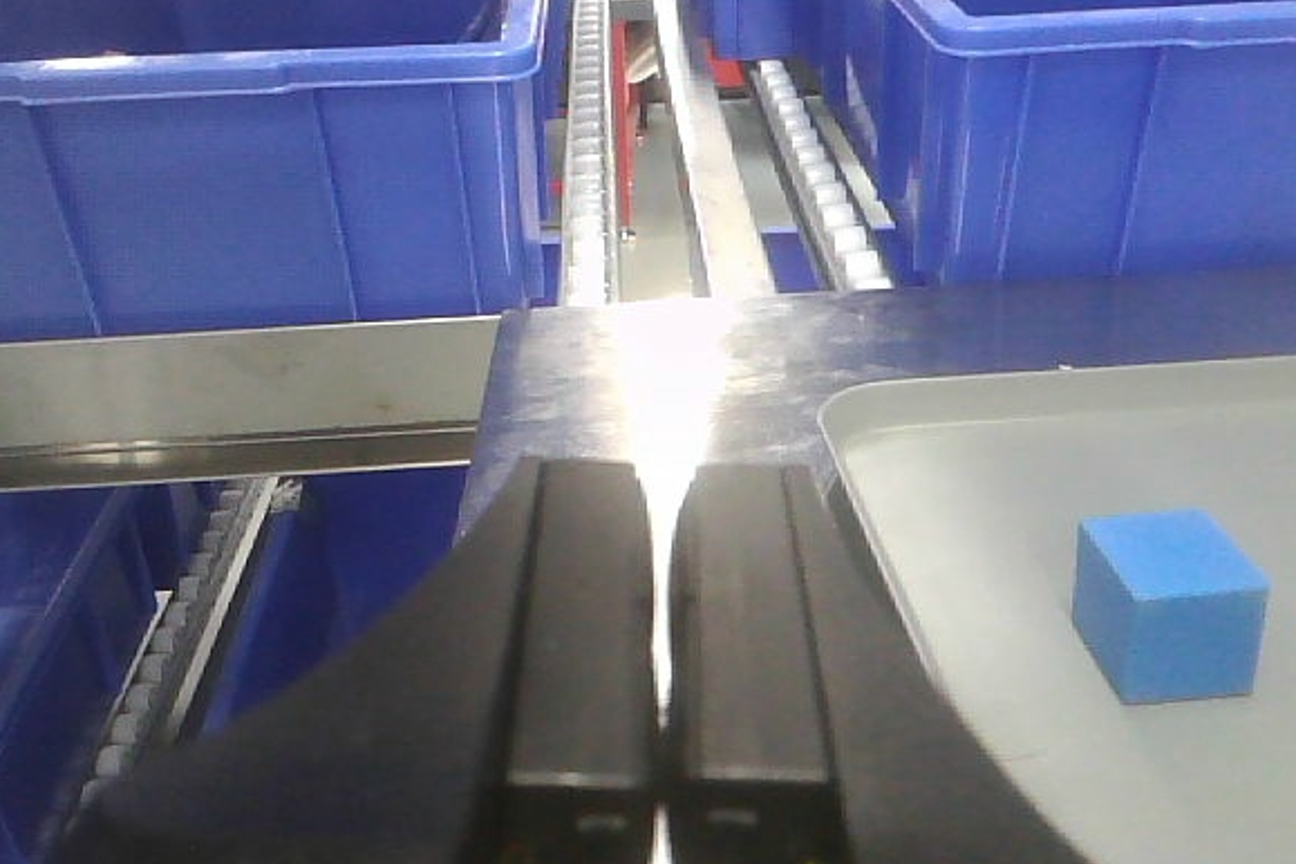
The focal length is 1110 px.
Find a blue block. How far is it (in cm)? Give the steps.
Pixel: (1167, 603)
Endpoints: (1073, 606), (1265, 606)
Span in the image = 1265 - 1073 = 192 px
Physical span ≈ 4.5 cm
Distance = focal length × physical span / span in the image = 1110 × 4.5 / 192 = 26.0 cm
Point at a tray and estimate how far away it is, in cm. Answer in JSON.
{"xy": [947, 468], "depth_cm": 41.0}
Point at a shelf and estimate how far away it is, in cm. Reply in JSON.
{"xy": [209, 397], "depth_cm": 62.0}
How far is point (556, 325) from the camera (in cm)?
55.6
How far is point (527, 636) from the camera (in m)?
0.088
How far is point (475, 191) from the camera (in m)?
0.566
